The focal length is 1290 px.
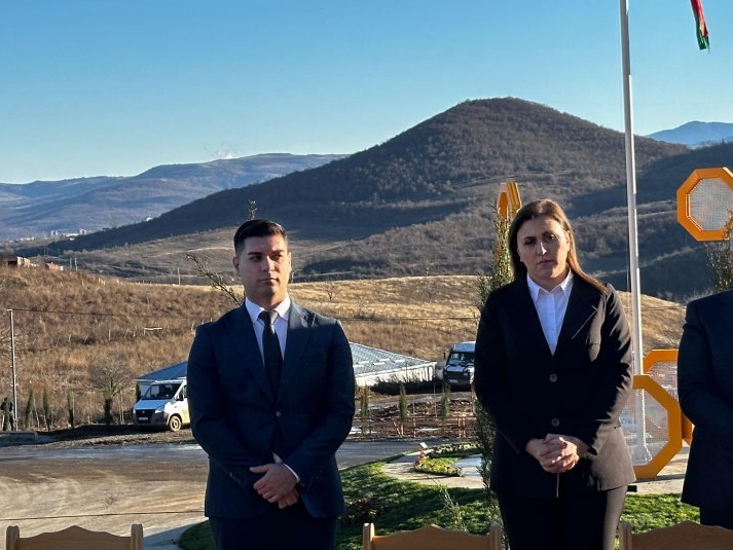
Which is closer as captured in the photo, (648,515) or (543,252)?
(543,252)

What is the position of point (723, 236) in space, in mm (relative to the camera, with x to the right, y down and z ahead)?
(2240, -238, 7981)

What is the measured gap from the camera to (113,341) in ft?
158

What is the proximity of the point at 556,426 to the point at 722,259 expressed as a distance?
377 centimetres

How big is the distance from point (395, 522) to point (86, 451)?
14.2 m

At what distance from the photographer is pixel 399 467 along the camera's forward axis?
15.4 meters

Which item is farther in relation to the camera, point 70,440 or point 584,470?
point 70,440

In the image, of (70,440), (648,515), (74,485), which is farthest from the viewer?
(70,440)

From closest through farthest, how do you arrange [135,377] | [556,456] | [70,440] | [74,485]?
[556,456] < [74,485] < [70,440] < [135,377]

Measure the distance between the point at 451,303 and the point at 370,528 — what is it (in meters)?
58.6

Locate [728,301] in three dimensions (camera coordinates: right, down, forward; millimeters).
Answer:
(1330, 98, 4669)

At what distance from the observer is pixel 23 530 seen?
50.7ft

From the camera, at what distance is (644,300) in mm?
56139

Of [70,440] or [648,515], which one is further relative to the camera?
[70,440]

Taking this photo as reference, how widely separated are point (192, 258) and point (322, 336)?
381 cm

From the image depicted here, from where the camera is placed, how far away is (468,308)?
2460 inches

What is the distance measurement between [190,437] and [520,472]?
76.0ft

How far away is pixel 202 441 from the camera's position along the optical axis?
470 cm

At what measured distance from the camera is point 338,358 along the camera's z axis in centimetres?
478

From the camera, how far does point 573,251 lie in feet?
15.4

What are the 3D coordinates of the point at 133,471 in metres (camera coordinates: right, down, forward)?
(-3.78, 3.19, 21.00)

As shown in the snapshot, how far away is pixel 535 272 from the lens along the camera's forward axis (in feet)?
15.2

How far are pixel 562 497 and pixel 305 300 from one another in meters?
51.3
